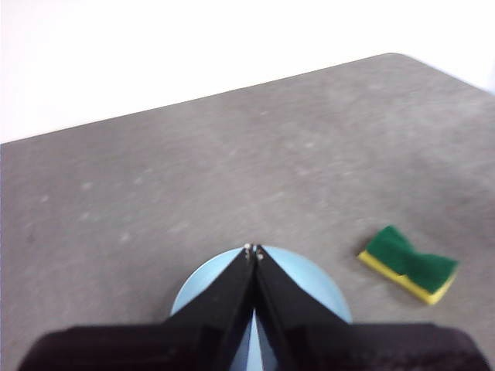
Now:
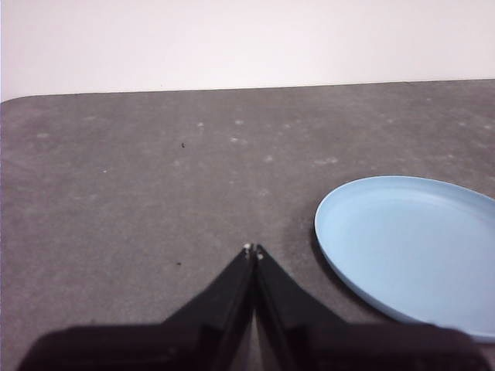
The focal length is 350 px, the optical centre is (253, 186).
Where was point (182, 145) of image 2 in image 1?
[28, 244]
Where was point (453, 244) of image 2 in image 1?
hidden
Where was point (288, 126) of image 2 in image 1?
[138, 183]
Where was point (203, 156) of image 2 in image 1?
[55, 256]
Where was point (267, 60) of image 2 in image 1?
[102, 95]
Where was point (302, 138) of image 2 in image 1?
[154, 199]
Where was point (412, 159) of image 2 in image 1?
[251, 206]
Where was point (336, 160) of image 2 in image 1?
[188, 224]
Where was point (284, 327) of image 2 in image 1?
on the gripper
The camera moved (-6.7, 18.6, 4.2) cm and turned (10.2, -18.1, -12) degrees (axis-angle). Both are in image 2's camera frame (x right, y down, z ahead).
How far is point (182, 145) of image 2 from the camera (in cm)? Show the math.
Match in image 1: (28, 244)
Lens distortion: small
With the camera's turn undone = (28, 244) rotated by (-10.2, 18.1, 12) degrees = (145, 265)
Disparity in y = 265 - 145 = 120 px
Pixels from centre = 265 - 186 = 79 px
Depth = (focal length * move down - pixels from centre * move ahead) / disparity = (350 * 18.6 - 79 * 4.2) / 120 = (6510 - 331.8) / 120 = 6178.2 / 120 = 51.5 cm
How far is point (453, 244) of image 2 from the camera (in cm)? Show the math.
Match in image 1: hidden, so can't triangulate
Depth ~ 32.7 cm
